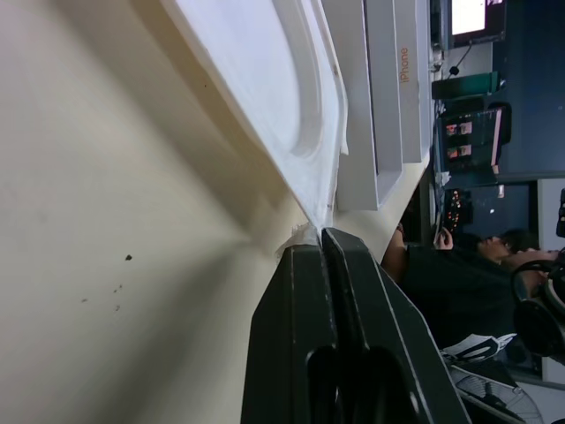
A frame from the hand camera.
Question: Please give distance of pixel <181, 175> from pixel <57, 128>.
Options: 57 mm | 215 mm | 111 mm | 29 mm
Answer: 29 mm

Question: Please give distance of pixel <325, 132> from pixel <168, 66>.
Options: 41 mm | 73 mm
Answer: 73 mm

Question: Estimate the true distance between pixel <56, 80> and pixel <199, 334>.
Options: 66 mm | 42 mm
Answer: 66 mm

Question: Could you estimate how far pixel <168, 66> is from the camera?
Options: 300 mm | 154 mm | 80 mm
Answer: 80 mm

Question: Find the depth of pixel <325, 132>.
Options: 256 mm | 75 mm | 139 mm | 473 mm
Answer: 139 mm

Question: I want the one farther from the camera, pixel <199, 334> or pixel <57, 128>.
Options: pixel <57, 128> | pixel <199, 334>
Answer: pixel <199, 334>

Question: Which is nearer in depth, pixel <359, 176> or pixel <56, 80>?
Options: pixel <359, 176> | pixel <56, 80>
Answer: pixel <56, 80>

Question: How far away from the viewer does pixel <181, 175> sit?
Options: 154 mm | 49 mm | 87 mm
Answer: 87 mm

